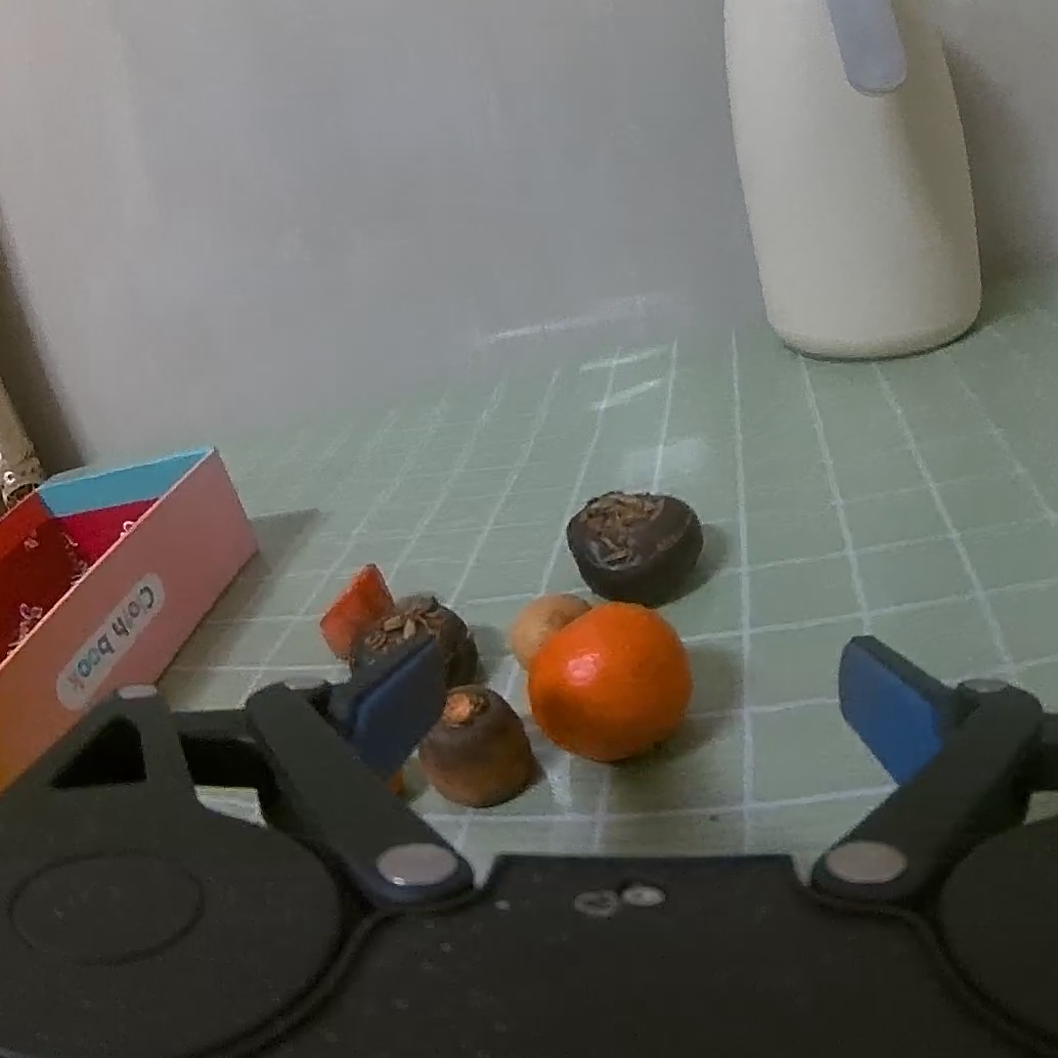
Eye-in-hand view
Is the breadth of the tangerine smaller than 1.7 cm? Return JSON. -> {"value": false}
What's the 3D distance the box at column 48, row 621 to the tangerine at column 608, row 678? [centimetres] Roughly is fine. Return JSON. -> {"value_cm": 21}
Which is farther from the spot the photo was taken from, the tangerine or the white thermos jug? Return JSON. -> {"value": "white thermos jug"}
